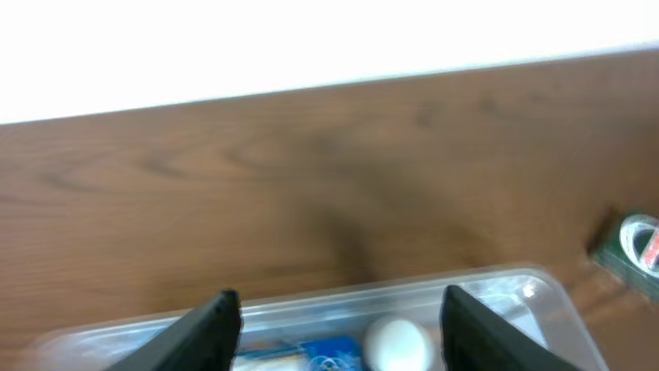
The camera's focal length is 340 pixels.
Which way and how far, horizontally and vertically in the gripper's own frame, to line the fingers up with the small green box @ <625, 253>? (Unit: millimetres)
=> right 269 mm, then down 116 mm
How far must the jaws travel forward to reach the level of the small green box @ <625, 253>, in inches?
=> 6.9 in
